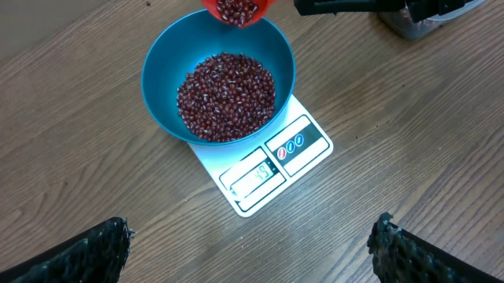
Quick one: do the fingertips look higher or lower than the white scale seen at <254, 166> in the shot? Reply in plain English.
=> In the shot, the fingertips appear lower than the white scale seen at <254, 166>.
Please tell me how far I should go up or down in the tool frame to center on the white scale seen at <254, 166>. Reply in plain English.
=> The gripper's vertical error to the white scale seen at <254, 166>, expressed in its own frame, is 10.0 cm down.
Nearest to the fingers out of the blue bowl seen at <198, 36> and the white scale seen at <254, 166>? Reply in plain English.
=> When the blue bowl seen at <198, 36> and the white scale seen at <254, 166> are compared by distance to the fingertips, the closer is the white scale.
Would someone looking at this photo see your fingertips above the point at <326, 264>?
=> Yes.
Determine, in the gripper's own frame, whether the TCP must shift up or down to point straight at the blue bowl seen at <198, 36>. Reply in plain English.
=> In the tool frame, the vertical direction toward the blue bowl seen at <198, 36> is up.
